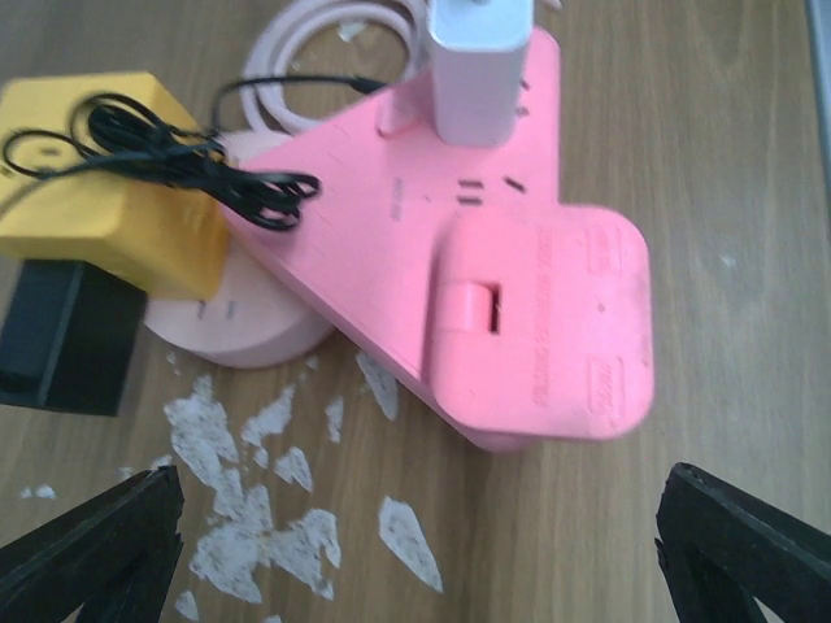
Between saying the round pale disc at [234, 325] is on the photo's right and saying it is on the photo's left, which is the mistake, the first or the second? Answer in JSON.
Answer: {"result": "the first"}
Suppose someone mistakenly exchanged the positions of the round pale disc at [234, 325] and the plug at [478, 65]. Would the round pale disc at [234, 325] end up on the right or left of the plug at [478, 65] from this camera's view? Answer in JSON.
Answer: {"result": "right"}
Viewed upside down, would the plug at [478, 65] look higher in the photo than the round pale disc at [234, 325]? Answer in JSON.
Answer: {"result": "no"}
